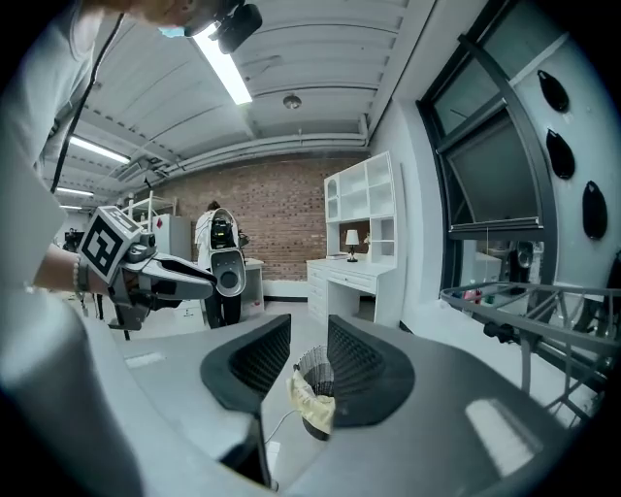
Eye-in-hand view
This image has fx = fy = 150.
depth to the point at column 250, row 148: 195 centimetres
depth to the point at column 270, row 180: 224 centimetres
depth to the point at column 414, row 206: 118 centimetres
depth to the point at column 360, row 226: 187 centimetres
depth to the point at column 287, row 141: 186 centimetres
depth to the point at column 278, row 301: 226 centimetres
